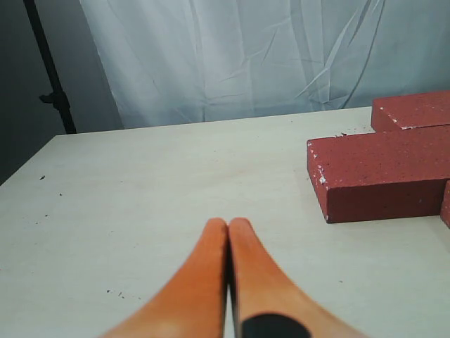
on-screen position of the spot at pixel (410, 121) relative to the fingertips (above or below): Above.
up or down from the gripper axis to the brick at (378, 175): Down.
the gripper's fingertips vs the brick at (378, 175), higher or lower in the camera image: Lower.
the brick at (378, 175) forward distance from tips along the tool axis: 0.25 metres.
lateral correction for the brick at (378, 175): Right.
